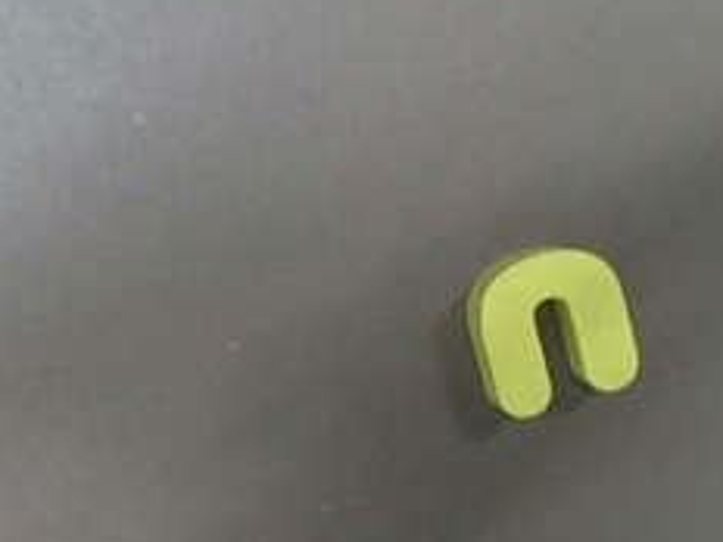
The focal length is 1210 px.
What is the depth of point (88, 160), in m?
0.18
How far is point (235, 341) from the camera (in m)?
0.19
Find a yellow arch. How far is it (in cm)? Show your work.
Pixel: (565, 278)
Opposite edges: (474, 349), (627, 305)
Size in pixels = sqrt((627 - 474)^2 + (349 - 305)^2) = 159 px
True size ≈ 2.5 cm
Distance from the camera = focal length * true size / size in pixels = 1210 * 2.5 / 159 = 19.0 cm
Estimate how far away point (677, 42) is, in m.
0.19
